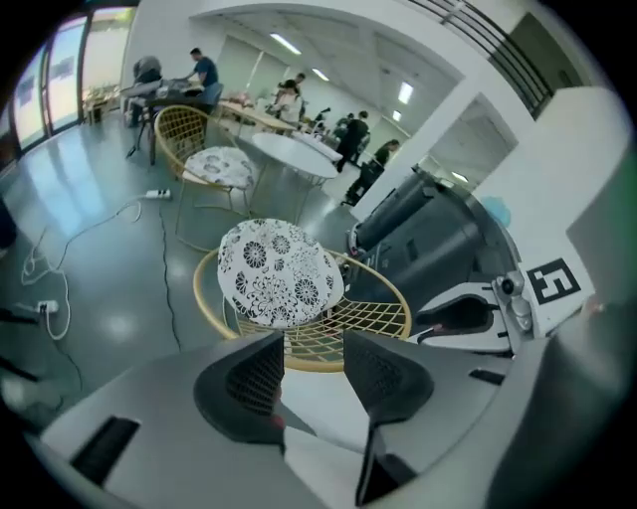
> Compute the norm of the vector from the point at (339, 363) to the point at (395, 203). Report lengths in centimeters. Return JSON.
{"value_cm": 134.2}
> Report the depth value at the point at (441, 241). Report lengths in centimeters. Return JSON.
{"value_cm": 48.0}
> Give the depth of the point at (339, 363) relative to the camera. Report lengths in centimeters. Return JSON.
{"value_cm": 16.6}
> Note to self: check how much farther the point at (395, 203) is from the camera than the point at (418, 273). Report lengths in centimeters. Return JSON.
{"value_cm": 64.4}
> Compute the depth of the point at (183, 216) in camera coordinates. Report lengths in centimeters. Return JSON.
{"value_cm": 89.2}
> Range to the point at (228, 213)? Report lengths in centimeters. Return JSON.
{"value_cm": 111.9}
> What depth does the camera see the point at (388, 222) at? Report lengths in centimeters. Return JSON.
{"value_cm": 122.2}
